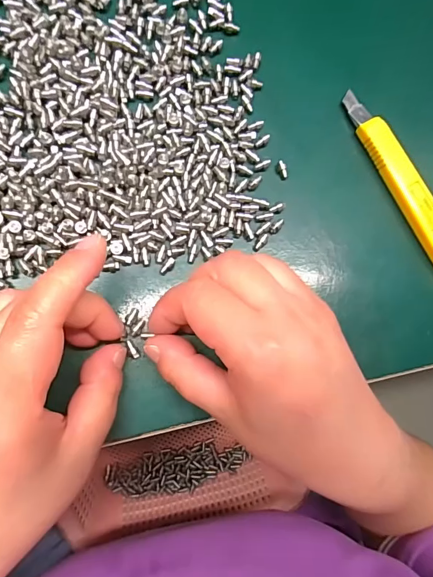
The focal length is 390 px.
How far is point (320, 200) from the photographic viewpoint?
0.769 feet

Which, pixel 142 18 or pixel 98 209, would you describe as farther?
pixel 142 18

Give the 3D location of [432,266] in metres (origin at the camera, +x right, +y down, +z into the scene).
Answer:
(0.130, -0.013, 0.234)

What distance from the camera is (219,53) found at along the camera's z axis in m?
0.239

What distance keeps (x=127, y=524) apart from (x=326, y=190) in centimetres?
34.0

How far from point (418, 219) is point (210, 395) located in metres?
0.160

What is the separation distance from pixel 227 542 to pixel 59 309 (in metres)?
0.184

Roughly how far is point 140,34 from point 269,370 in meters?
0.205

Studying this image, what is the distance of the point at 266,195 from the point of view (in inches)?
9.13

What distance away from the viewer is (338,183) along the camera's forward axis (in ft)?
0.782

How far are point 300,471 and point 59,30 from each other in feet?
0.857

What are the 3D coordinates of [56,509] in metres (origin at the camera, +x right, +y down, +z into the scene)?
(-0.067, 0.093, 0.160)

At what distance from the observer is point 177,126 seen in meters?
0.225

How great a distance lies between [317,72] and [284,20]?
37mm

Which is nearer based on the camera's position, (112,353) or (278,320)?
(278,320)

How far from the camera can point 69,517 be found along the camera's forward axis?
1.080 ft

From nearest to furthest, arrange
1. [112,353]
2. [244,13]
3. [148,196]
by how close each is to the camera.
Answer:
[112,353], [148,196], [244,13]

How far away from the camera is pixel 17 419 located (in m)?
0.139

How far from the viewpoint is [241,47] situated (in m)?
0.243

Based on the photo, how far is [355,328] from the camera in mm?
228

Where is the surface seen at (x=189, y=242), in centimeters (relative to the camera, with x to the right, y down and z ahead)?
(-1.5, -2.5, 21.7)

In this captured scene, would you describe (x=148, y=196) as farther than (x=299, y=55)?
No

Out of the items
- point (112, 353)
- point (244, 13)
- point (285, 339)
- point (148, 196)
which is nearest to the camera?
point (285, 339)
